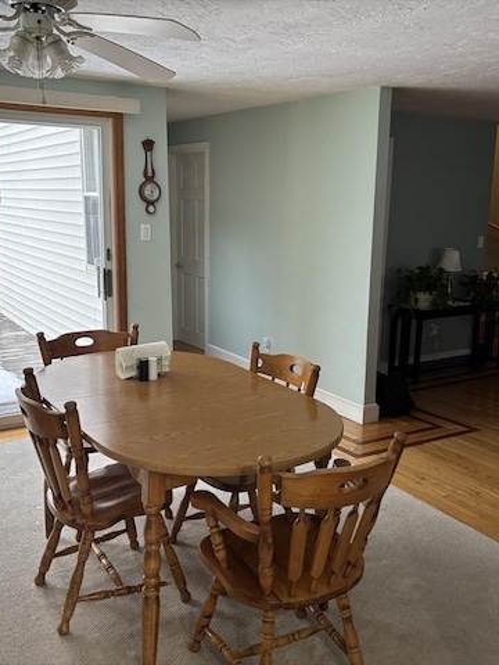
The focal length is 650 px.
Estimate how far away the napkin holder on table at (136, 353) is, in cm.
275.2
